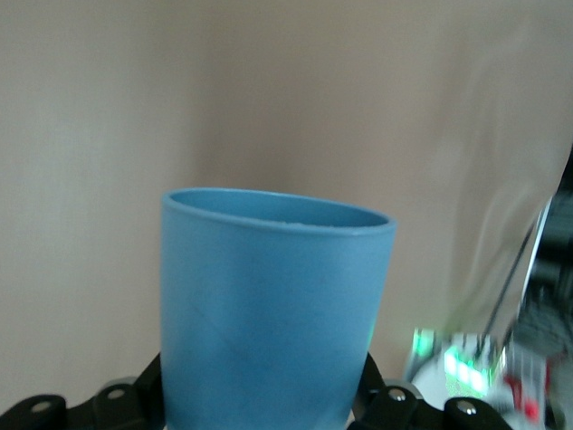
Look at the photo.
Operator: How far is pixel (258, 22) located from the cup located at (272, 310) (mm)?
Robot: 445mm.
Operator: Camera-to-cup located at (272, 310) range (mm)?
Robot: 94mm.
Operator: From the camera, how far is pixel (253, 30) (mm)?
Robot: 445mm.
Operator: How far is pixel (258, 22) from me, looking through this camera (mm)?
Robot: 446mm.
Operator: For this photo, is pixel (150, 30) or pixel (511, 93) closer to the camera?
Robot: Pixel (150, 30).
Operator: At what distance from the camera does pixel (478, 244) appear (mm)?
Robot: 629mm.
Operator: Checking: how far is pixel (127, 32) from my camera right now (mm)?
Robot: 393mm.
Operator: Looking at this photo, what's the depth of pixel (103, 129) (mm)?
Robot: 393mm.
